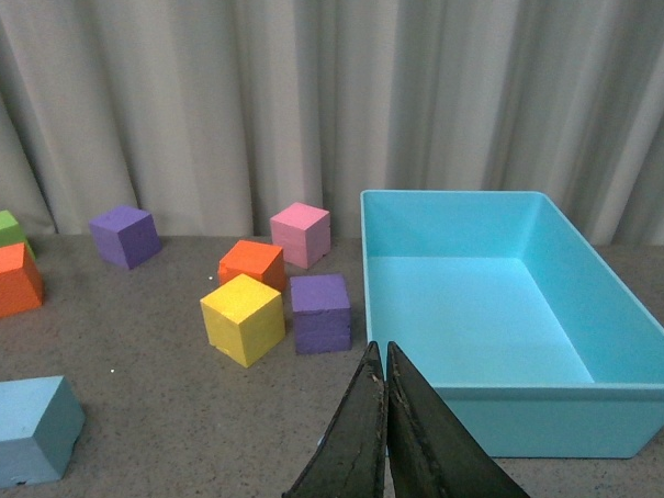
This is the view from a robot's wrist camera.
What depth does the camera see pixel 456,369 at? Answer in inches. Roughly is fine.

17 inches.

I want to know how far pixel 552,479 is from the camera. Answer in inches. Roughly is fine.

13 inches.

What's the depth to pixel 145,213? Answer in inches. Roughly is fine.

24 inches.

So which is further, pixel 550,487 or pixel 515,124?

Pixel 515,124.

